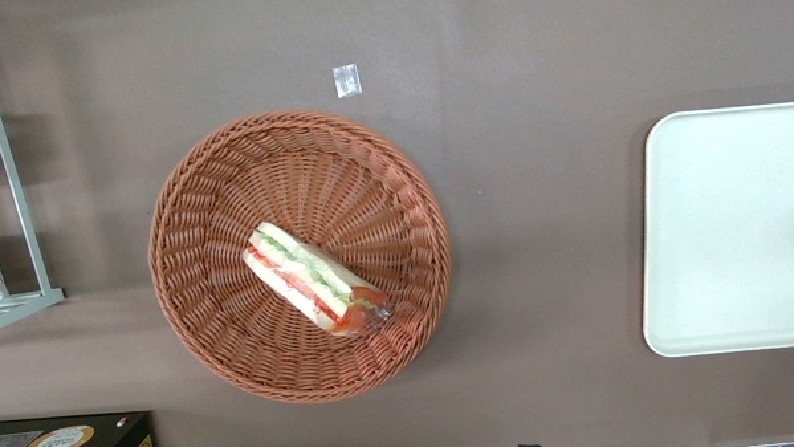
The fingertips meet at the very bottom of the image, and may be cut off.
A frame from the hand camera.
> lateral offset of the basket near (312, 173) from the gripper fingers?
Left by 3.0 inches
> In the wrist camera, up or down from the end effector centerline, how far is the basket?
Up by 3.4 inches
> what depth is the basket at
20.6 inches
